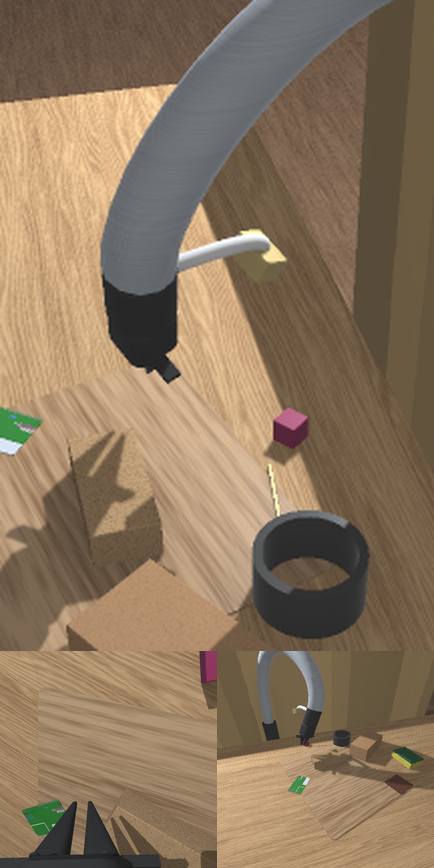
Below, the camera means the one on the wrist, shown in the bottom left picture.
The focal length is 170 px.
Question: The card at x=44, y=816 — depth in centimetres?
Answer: 27.3 cm.

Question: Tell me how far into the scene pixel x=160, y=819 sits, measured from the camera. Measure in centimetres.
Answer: 18.7 cm.

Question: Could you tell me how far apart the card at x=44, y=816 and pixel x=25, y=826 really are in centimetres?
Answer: 6.2 cm.

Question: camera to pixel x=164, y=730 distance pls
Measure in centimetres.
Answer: 17.2 cm.

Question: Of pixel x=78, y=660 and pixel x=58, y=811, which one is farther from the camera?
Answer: Pixel x=58, y=811.

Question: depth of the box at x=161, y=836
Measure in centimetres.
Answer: 17.2 cm.

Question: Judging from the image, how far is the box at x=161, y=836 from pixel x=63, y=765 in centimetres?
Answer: 14.1 cm.

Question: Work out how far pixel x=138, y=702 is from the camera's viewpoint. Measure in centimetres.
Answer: 17.2 cm.

